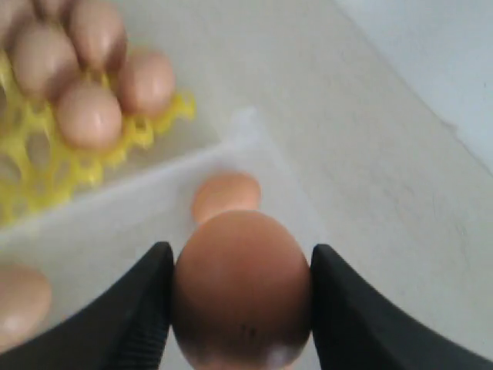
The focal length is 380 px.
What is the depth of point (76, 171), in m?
0.261
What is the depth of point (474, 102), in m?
0.424
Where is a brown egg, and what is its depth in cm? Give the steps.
Location: (242, 300)
Opposite edges: (172, 290), (310, 290)
Size in pixels = 310 - 172 = 138 px
Physical size: about 3.7 cm
Distance = focal length * physical size / size in pixels = 380 * 3.7 / 138 = 10.2 cm
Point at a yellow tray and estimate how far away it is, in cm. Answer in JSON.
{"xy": [33, 186], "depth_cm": 25.7}
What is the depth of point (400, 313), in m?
0.081
